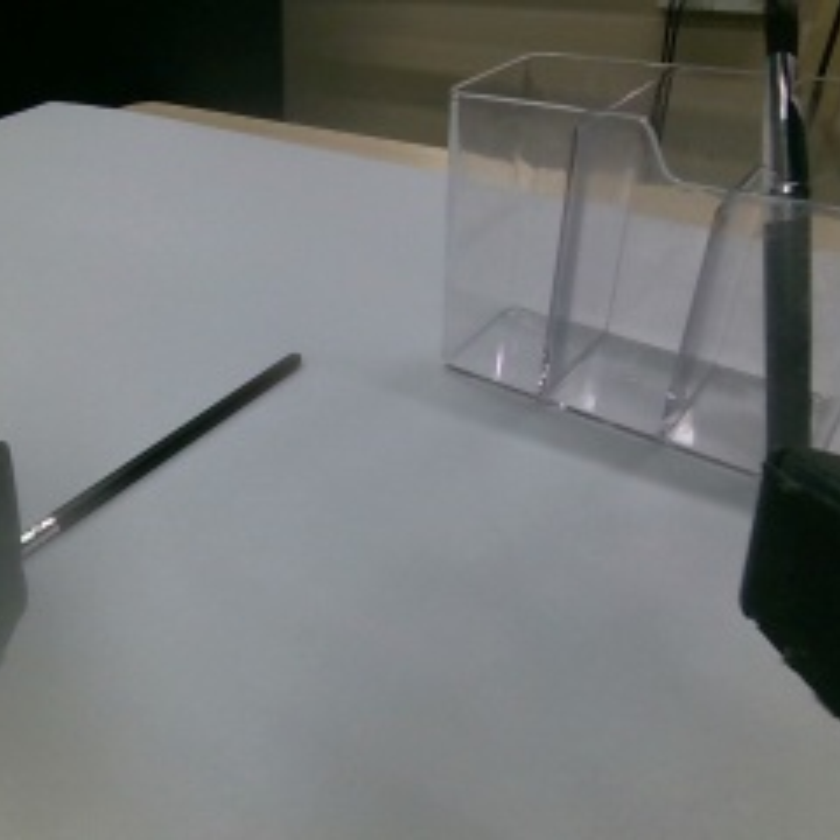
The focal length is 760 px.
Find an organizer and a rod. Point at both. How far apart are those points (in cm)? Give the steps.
Organizer: at (610, 201), depth: about 21.5 cm
Rod: at (85, 502), depth: about 23.8 cm
Offset across the image: about 17.9 cm
Depth offset = 23.8 - 21.5 = 2.3 cm
Distance = sqrt(offset across the image^2 + depth offset^2) = sqrt(17.9^2 + 2.3^2) = 18.0 cm
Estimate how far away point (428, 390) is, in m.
0.279
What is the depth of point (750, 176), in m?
0.224
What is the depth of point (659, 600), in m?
0.197
